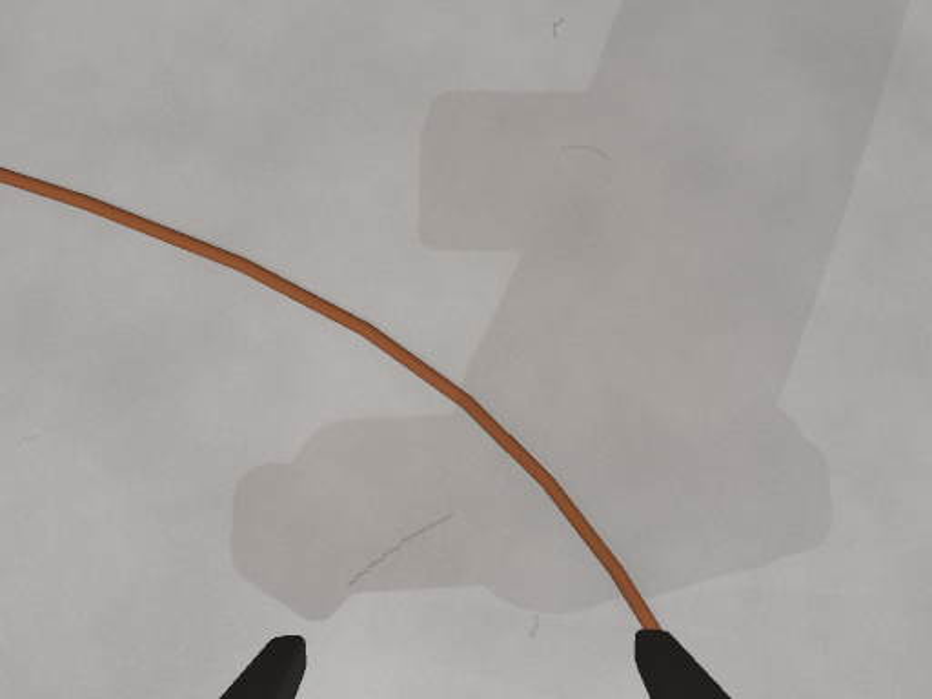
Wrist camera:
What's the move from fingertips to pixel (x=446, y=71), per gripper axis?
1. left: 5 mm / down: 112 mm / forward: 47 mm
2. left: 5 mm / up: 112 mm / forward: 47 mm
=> 2.
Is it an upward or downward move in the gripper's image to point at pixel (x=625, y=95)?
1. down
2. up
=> 2.
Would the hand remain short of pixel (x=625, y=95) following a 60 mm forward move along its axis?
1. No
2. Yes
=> 1.
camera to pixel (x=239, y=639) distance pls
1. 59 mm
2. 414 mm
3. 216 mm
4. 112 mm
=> 4.
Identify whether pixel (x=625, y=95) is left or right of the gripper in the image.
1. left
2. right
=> 2.
